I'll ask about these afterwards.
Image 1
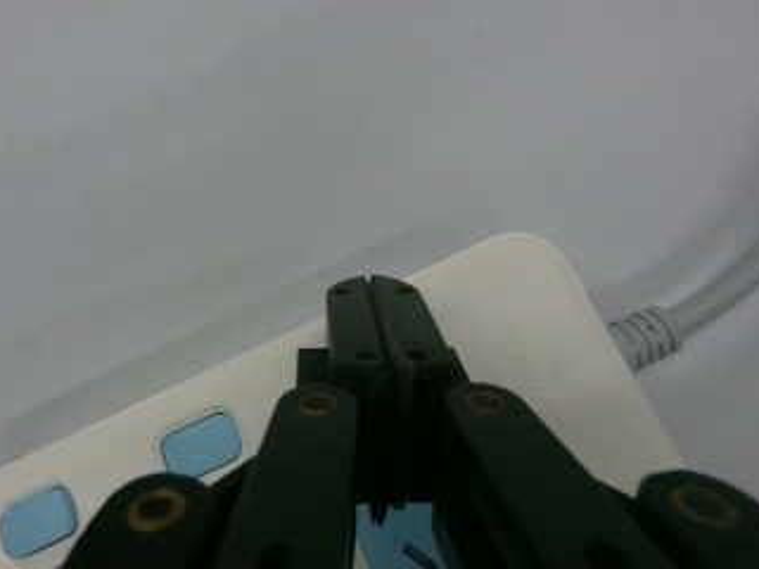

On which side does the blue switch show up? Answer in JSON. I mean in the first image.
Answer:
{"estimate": "left"}
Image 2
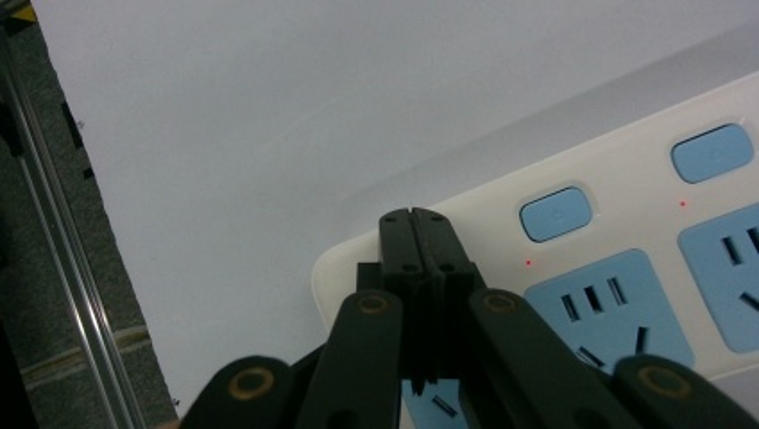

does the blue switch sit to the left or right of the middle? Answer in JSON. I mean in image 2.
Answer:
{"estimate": "right"}
